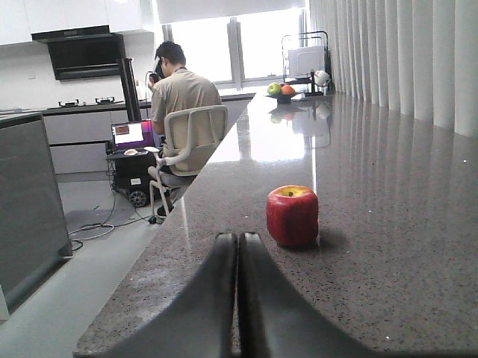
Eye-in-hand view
For the apple at (293, 204), the width is 6 centimetres.
Measured from the camera, the apple at (293, 204) is 42 centimetres away.
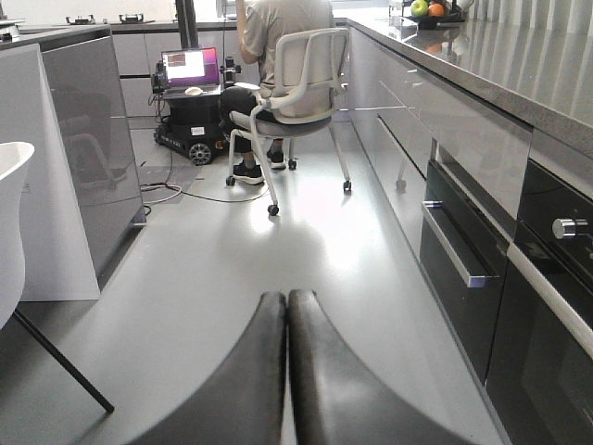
Measured from the camera, the round knob at (565, 227) is 72 centimetres away.
